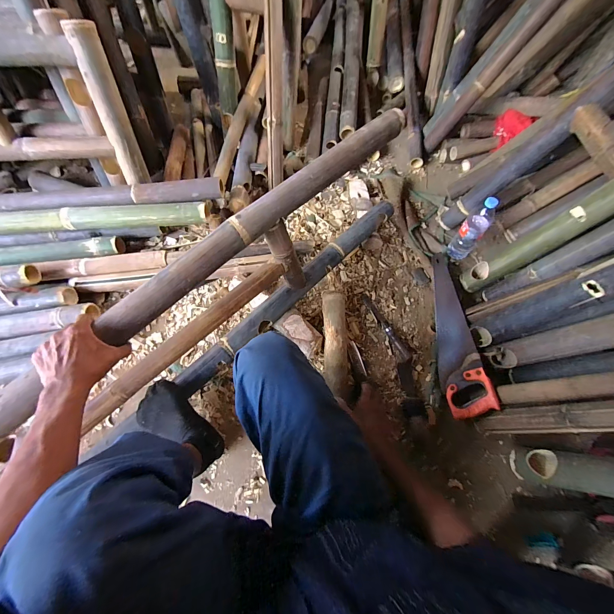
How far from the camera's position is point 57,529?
0.776 feet

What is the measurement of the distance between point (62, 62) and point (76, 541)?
41.29 inches

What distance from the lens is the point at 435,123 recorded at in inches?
44.51

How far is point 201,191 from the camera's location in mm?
841

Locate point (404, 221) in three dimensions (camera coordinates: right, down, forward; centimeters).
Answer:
(35.1, -31.1, 100.2)

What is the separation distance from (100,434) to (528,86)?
1.943 meters

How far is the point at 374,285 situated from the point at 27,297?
3.321 ft

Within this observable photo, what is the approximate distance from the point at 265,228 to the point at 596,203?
0.727 metres

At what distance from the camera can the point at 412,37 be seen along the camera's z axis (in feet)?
4.339

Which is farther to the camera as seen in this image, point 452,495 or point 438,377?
point 438,377

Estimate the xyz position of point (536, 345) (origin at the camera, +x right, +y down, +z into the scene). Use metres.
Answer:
(0.538, 0.090, 0.648)

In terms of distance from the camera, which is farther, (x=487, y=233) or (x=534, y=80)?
(x=534, y=80)

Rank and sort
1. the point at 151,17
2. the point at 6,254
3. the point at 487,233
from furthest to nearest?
the point at 151,17 > the point at 487,233 > the point at 6,254

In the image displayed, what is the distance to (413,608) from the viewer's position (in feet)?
0.735

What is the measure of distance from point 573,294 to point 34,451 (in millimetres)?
947

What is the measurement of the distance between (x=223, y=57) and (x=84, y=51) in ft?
1.434

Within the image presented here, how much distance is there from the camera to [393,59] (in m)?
1.340

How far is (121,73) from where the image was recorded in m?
0.925

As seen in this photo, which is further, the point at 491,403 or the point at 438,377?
the point at 438,377

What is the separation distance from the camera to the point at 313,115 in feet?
4.117

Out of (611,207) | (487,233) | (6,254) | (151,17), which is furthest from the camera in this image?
(151,17)

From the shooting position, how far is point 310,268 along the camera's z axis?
81.8 centimetres

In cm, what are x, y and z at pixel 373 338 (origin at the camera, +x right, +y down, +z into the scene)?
(20.1, 9.3, 83.3)
